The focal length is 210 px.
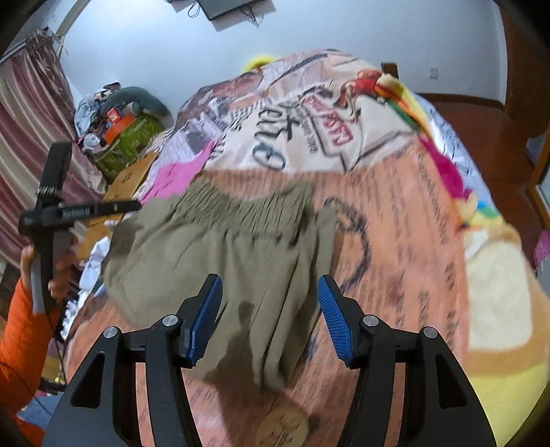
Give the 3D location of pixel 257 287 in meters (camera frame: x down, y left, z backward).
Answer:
(0.045, 0.008, -0.157)

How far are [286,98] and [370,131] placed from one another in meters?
0.341

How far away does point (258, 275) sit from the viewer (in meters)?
0.164

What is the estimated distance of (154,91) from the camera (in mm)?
1300

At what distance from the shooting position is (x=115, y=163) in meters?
1.377

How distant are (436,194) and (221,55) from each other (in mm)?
1558

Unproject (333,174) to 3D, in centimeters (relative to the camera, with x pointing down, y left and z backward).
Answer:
(-8.0, -9.7, -29.9)

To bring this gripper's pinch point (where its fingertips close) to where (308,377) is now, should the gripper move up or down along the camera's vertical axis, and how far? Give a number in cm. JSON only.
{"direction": "down", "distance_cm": 6.8}

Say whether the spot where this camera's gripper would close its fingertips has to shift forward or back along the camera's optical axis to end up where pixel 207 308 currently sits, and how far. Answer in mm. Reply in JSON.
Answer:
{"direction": "back", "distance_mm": 45}

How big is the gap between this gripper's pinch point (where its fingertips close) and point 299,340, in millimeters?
49

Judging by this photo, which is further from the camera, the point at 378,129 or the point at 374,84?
the point at 374,84

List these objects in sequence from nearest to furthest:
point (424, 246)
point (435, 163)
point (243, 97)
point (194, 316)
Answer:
point (194, 316)
point (424, 246)
point (435, 163)
point (243, 97)

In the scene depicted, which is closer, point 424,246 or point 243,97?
point 424,246

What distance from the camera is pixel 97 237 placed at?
0.614 meters

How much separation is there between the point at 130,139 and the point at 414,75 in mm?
2172

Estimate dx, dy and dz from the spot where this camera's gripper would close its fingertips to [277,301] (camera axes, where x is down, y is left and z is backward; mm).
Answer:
(15, -5, -13)

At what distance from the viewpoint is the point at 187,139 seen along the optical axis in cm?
62.4

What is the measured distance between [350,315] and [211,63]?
65.66 inches

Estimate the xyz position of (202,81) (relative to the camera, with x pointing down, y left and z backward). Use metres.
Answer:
(-1.101, 0.491, -1.258)

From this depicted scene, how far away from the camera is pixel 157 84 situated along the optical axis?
125.2cm

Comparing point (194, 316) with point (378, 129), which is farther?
point (378, 129)

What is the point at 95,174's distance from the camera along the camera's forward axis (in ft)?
4.588

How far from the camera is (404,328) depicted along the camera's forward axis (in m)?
0.138

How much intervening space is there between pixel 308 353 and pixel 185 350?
0.350 ft

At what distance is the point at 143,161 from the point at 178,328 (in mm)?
990

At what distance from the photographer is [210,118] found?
633mm

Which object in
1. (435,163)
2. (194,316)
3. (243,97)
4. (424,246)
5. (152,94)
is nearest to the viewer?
(194,316)
